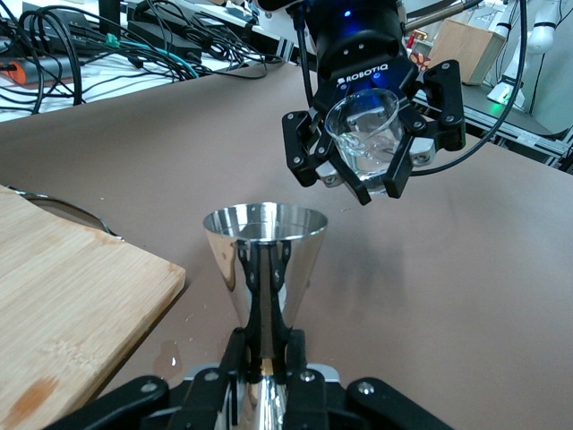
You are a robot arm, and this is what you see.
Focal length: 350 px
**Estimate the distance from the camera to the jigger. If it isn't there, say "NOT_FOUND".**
0.120m.

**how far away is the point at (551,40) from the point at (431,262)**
2.302m.

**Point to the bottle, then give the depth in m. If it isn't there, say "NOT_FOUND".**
NOT_FOUND

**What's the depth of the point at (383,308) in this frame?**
0.328m.

